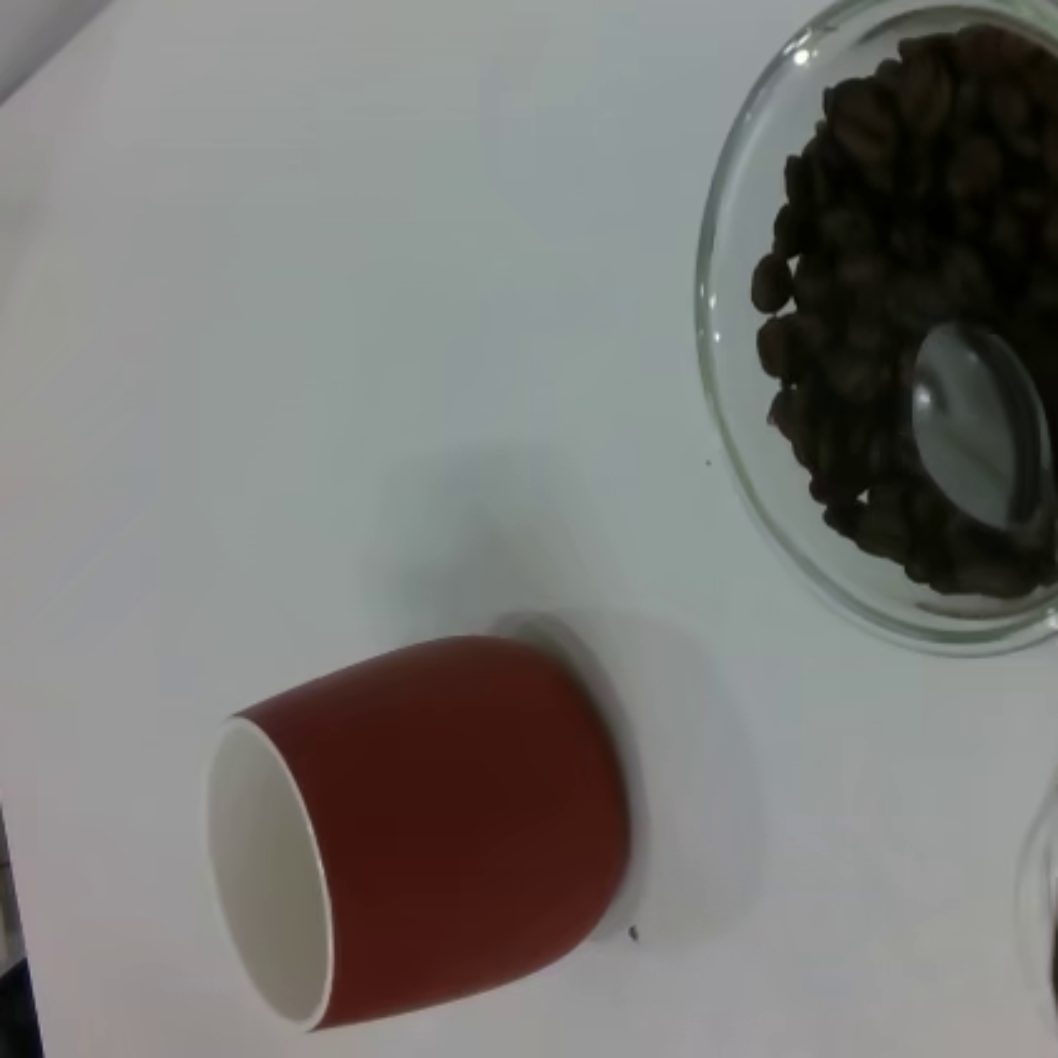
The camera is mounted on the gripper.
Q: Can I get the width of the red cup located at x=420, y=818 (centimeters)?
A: approx. 11.2 cm
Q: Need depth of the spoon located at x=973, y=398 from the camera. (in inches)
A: approx. 7.7 in
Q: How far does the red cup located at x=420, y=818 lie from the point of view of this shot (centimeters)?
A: approx. 36.5 cm
